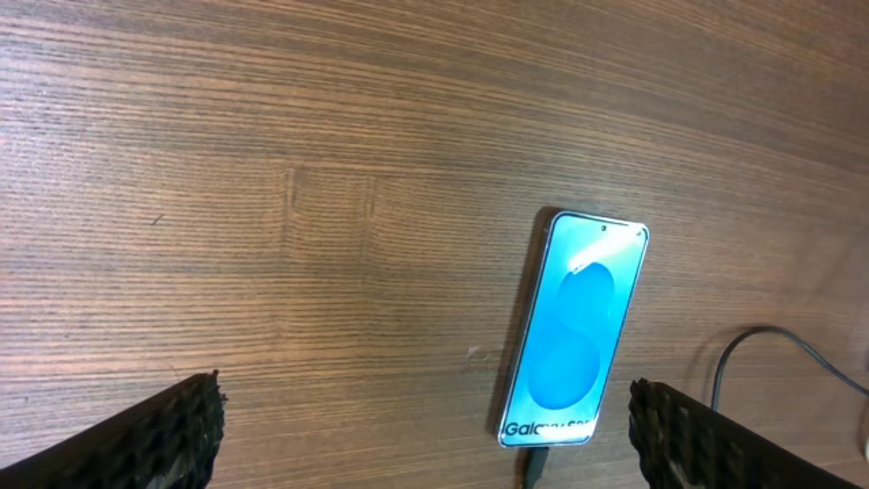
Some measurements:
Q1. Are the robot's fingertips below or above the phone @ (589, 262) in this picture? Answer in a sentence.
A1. The robot's fingertips appear below the phone @ (589, 262) in the picture.

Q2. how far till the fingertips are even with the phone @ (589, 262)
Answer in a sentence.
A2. Depth-wise, along the approach, the phone @ (589, 262) lies in front of the fingers by 15.3 cm.

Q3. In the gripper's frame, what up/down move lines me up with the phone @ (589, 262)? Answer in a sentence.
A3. The TCP, moving up or down in gripper coordinates to center on the phone @ (589, 262), needs to go 4.8 cm down.

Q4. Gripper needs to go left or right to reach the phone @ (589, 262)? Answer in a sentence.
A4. Relative to the end effector, the phone @ (589, 262) falls on the right.

